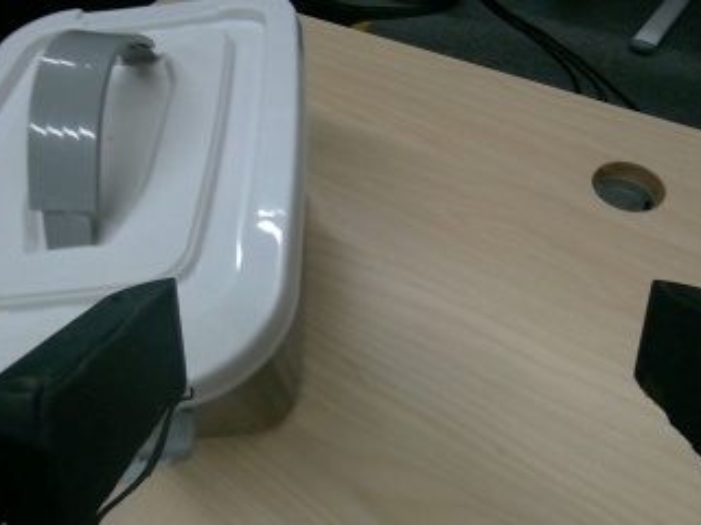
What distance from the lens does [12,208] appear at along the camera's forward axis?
0.203 metres

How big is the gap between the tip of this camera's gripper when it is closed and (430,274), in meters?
0.202

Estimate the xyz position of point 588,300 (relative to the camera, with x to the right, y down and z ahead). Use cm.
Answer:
(14.6, 2.4, 28.6)

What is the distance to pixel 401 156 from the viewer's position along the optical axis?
0.376 m

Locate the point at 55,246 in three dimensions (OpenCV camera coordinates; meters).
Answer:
(-0.114, -0.006, 0.187)

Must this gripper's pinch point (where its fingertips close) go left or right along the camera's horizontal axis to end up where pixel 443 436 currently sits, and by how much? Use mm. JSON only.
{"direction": "right", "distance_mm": 37}

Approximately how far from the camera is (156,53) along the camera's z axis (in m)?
0.242

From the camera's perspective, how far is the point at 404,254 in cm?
32.2

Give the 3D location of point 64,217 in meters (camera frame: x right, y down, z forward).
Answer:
(-0.110, -0.017, 0.185)

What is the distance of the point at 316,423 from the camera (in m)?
0.263

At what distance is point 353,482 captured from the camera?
24.4 cm

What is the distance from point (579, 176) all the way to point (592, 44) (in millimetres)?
1397

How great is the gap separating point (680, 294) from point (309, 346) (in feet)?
0.759

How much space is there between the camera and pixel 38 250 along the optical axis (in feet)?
0.628

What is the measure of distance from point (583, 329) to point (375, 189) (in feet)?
0.568

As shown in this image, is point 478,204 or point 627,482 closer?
point 627,482

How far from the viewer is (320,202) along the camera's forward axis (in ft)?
1.170

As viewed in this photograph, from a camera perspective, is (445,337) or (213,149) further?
(445,337)

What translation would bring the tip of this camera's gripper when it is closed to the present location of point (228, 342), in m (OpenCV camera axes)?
(-0.051, 0.017, 0.040)

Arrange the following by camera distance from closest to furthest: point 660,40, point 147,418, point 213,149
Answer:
point 147,418 → point 213,149 → point 660,40

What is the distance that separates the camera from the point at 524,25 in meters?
1.542

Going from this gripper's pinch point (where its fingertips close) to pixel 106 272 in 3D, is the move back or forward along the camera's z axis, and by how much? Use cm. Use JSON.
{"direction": "forward", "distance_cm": 6.5}

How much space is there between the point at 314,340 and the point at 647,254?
0.221 m

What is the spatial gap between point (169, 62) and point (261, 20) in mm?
55

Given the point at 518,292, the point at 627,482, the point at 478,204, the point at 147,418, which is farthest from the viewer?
the point at 478,204

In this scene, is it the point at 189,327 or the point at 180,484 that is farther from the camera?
the point at 180,484

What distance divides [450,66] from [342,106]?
0.361ft
